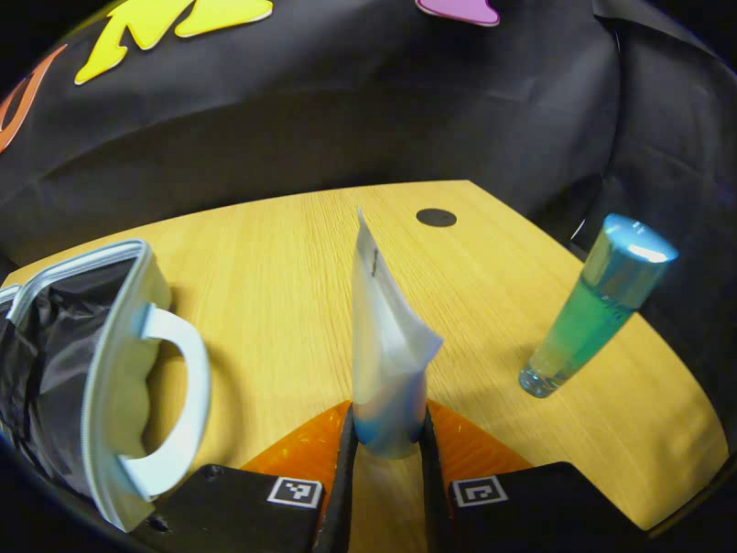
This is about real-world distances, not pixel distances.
**Question:** Now find how far the point at x=595, y=96 is from the point at x=256, y=93. Answer in a sentence.
**Answer:** A straight line from the point at x=256, y=93 to the point at x=595, y=96 would be 61 cm long.

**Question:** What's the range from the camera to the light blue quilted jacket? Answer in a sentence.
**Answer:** The camera can't see the light blue quilted jacket from here.

**Question:** Locate a blue cap and estimate the distance from the camera (cm).
**Answer:** x=628, y=260, 8 cm

**Question:** Give me the range from the camera to the wooden table at x=286, y=278. Answer in a sentence.
**Answer:** In this image, the depth of the wooden table at x=286, y=278 is roughly 26 cm.

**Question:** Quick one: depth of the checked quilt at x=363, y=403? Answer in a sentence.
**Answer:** I don't see any checked quilt in this image.

